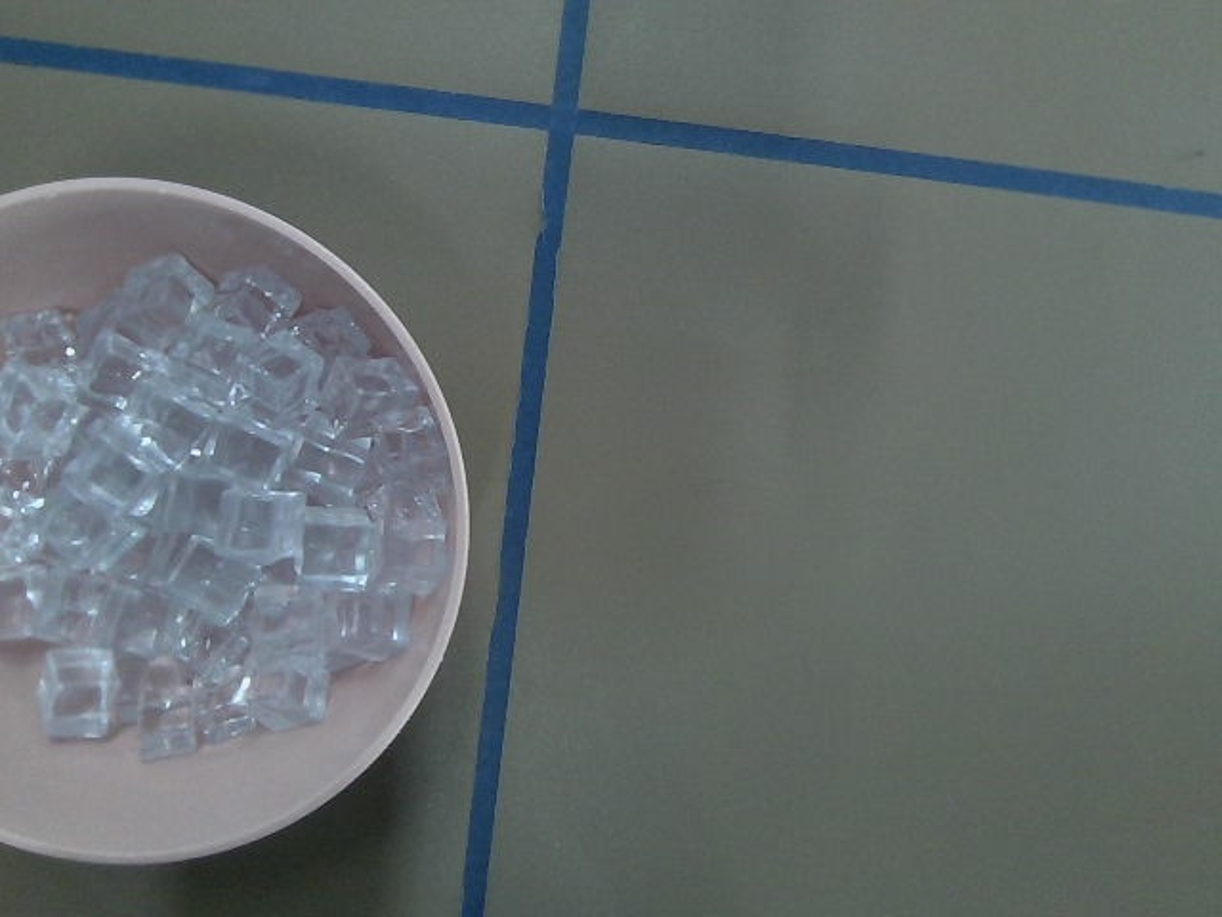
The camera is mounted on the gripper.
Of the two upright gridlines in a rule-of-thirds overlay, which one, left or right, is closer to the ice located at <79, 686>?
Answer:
left
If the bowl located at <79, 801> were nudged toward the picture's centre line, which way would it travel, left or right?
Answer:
right
